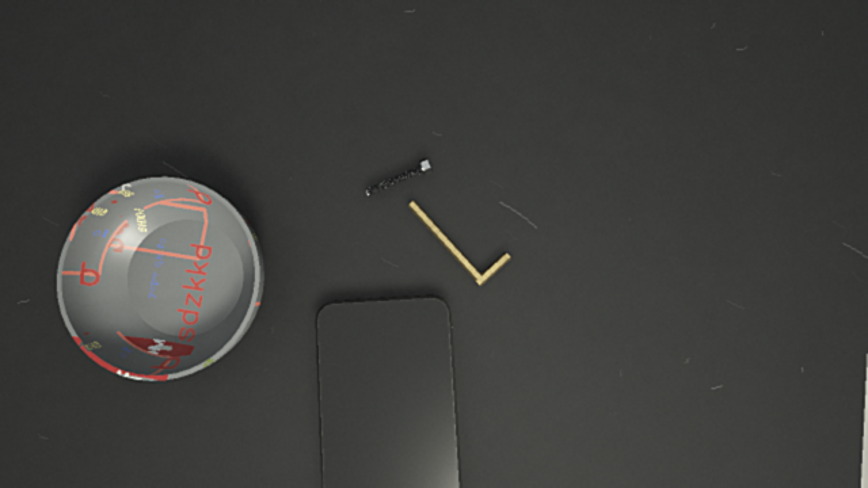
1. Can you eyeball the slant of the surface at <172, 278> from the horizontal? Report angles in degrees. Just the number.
0
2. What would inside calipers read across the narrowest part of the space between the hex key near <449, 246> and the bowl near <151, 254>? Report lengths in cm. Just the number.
8.1
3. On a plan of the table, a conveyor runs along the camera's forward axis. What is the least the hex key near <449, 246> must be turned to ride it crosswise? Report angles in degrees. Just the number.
48
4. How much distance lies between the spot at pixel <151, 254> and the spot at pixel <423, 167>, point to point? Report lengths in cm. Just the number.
15.7
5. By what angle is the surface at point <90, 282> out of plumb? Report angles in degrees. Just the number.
34
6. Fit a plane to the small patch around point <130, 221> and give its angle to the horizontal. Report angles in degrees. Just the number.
43
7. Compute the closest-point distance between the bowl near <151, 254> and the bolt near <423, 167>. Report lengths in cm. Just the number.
6.2
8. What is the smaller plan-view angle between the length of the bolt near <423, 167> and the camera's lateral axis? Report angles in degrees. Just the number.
24
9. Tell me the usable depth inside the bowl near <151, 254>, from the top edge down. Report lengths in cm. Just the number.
2.5
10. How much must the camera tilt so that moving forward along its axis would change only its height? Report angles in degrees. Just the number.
4
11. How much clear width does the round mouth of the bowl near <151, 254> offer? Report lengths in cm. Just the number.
9.6
